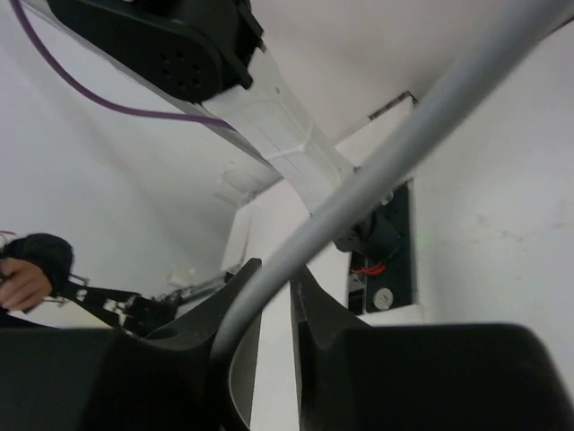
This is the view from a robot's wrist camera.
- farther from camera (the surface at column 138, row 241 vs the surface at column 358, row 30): The surface at column 138, row 241
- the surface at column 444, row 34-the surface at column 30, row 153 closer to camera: The surface at column 444, row 34
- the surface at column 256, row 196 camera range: 102 cm
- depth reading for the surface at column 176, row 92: 28 cm
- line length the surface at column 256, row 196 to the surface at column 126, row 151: 39 cm
